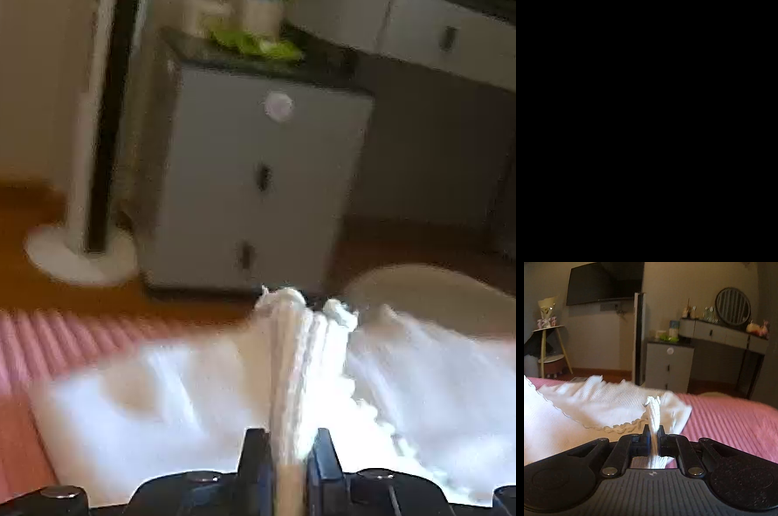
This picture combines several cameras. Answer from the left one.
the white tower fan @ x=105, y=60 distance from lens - 4.2 feet.
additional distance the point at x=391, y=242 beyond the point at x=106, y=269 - 1.8 feet.
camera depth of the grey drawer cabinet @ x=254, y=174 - 4.3 feet.
